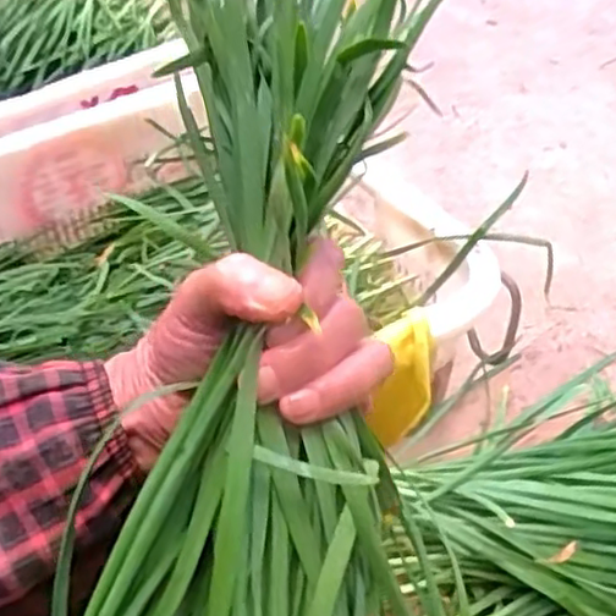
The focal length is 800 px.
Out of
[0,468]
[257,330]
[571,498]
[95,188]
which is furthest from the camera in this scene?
[95,188]

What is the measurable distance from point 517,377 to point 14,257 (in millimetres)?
549

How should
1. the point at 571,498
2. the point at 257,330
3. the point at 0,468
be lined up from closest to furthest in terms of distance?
the point at 257,330 < the point at 0,468 < the point at 571,498

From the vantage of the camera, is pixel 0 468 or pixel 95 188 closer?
pixel 0 468

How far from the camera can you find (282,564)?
0.31 metres

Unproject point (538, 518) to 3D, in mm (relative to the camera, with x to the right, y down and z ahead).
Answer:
(164, 150, 548)

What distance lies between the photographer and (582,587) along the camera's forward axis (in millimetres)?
534

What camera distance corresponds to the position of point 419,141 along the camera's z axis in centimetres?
147.3

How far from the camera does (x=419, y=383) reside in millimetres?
636

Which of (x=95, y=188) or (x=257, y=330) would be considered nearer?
(x=257, y=330)

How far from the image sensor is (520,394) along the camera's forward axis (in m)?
0.69

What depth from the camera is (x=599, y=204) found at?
1329 mm

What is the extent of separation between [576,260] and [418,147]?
38.8 centimetres

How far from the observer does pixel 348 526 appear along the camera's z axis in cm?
30.6

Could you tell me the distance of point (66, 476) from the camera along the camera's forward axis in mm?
348

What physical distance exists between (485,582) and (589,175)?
1.02 meters

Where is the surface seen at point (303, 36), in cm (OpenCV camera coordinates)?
(-0.1, -9.9, 30.2)

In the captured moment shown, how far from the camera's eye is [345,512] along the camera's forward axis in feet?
1.01

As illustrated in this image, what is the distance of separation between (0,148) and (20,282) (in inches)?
5.53

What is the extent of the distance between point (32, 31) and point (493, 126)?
0.81 metres

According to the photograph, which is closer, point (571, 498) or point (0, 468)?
point (0, 468)

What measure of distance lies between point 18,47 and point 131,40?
0.500 ft

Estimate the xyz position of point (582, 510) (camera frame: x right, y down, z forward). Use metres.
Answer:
(0.200, 0.147, 0.558)
